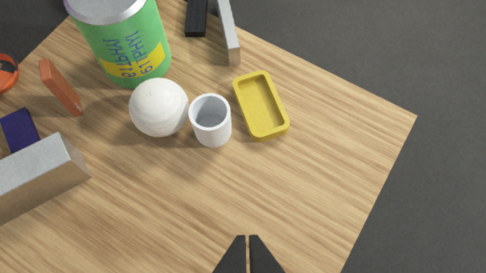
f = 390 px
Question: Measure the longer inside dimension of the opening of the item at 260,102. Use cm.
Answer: approx. 6.3 cm

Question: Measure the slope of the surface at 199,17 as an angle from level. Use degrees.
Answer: approx. 0°

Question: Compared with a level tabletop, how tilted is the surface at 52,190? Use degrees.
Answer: approx. 90°

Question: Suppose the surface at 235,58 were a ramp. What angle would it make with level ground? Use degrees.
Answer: approx. 90°

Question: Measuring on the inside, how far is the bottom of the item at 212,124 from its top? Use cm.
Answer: approx. 3.7 cm

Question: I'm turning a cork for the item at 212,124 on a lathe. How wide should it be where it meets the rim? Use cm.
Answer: approx. 3.3 cm

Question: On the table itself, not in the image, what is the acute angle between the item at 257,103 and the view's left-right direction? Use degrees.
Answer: approx. 71°

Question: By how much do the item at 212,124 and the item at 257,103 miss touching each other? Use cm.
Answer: approx. 1.5 cm

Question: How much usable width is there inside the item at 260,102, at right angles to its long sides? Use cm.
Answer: approx. 3.0 cm

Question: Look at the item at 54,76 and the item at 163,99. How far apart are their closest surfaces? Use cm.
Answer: approx. 5.8 cm

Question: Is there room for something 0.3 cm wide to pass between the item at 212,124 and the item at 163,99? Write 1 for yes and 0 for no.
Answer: 1

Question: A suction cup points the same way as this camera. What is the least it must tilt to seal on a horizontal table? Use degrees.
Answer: approx. 24°

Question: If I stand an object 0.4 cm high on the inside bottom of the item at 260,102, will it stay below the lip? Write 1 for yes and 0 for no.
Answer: 1

